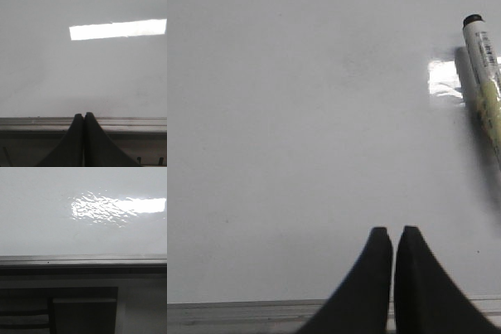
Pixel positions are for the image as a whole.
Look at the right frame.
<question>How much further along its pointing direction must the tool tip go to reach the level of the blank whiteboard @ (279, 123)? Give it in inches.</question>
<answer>Something like 6.3 inches.</answer>
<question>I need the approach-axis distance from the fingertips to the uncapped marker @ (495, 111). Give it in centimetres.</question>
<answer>13.7 centimetres more.</answer>
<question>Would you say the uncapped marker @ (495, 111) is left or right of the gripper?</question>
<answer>Right, judging by the image.</answer>
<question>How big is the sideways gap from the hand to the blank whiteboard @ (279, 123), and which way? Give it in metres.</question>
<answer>Roughly 0.073 metres left.</answer>
